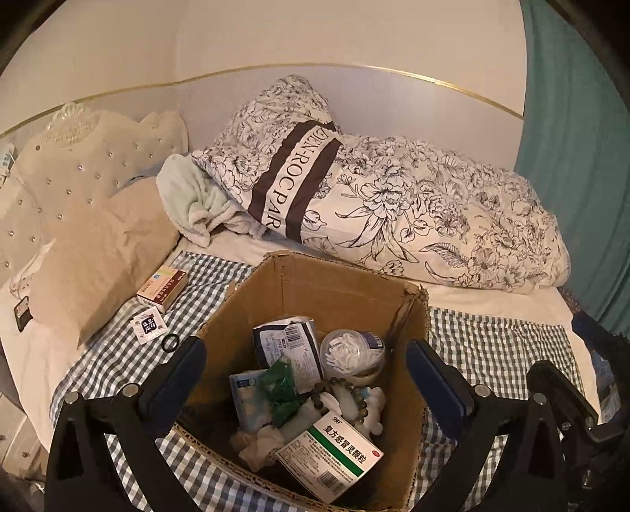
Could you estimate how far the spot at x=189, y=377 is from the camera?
~8.8 cm
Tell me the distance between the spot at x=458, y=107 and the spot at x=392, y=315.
~112.8 cm
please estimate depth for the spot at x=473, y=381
~32.3 cm
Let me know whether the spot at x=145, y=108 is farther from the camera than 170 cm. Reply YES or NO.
NO
